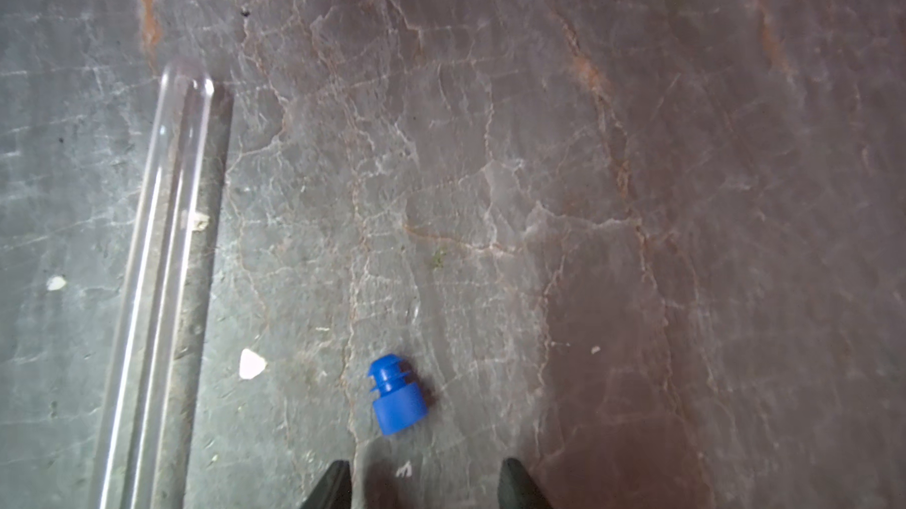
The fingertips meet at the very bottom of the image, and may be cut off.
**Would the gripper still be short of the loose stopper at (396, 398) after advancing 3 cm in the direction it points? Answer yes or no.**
No.

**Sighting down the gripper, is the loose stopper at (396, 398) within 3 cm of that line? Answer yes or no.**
Yes.

